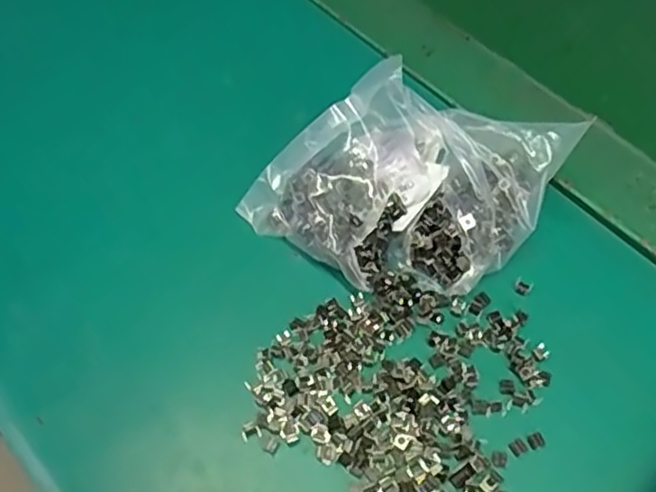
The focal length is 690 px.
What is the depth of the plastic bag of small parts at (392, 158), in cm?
34.5
